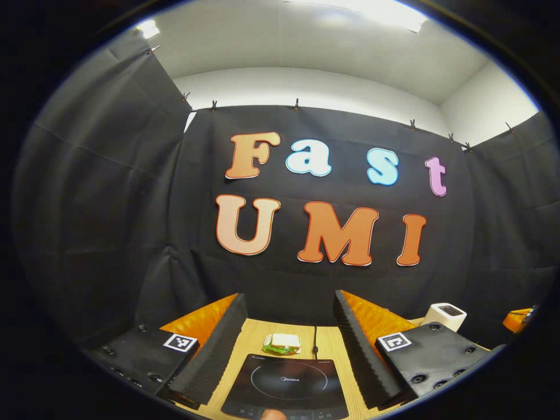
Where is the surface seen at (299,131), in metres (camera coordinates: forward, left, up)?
(0.896, -0.099, 0.468)

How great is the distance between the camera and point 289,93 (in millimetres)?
1073

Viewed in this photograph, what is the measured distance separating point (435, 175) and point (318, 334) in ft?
3.549

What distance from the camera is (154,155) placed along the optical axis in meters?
0.742

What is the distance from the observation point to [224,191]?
34.10 inches

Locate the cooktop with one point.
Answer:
(287,381)

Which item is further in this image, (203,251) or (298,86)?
(298,86)

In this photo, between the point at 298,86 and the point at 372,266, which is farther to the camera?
the point at 298,86

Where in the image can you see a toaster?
(444, 315)

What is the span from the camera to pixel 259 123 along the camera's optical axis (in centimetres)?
92.8

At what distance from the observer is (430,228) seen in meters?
0.703

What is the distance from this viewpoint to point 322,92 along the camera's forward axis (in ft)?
3.534

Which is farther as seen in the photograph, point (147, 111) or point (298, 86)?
point (298, 86)

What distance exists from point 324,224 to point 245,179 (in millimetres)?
430

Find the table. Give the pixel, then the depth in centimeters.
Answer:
[249,344], 51.2 centimeters

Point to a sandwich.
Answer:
(282,342)

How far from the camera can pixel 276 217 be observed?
79.1 cm

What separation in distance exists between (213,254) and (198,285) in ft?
0.813

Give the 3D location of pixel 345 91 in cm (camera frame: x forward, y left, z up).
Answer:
(108.3, -48.6, 102.2)

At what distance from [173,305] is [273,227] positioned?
0.804m

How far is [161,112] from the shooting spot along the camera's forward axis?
702 millimetres
